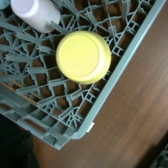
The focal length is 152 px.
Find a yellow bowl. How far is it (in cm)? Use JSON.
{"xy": [83, 57], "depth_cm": 29.5}
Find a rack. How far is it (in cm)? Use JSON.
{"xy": [49, 116], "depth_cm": 39.6}
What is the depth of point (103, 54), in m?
0.295
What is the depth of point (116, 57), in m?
0.367
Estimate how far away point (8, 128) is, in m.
0.435
